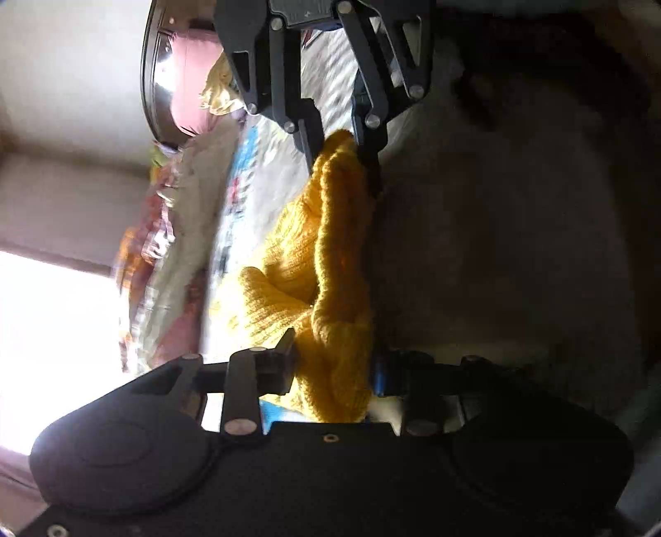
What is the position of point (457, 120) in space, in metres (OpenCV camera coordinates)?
(0.062, -0.072, 0.131)

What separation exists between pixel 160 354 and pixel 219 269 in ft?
1.128

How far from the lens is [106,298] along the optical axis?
4.982 ft

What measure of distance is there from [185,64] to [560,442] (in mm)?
1323

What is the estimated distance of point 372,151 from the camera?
0.132m

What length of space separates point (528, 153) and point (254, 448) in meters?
0.130

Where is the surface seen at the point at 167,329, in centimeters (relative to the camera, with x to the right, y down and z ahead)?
(-46.7, 17.5, 76.4)

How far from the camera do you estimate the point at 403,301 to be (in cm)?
14.7

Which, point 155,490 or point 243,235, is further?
point 243,235

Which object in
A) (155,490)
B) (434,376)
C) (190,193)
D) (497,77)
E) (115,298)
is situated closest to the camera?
(155,490)

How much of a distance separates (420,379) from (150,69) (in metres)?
1.566

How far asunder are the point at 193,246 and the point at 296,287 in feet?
2.565

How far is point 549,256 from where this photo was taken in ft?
0.283

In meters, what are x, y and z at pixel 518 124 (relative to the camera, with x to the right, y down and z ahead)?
(0.076, -0.058, 0.100)

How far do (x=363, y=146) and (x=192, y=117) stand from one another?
1319 millimetres

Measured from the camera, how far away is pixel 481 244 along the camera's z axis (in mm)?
113

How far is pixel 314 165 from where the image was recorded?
0.144m

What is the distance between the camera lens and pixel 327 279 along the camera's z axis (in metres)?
0.124

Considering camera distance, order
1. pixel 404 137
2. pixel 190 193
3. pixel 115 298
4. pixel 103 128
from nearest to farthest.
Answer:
pixel 404 137 < pixel 190 193 < pixel 115 298 < pixel 103 128

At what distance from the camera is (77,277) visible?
141.9cm

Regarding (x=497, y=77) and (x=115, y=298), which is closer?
(x=497, y=77)

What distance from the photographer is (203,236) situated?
84.9 centimetres

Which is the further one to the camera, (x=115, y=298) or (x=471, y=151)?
(x=115, y=298)
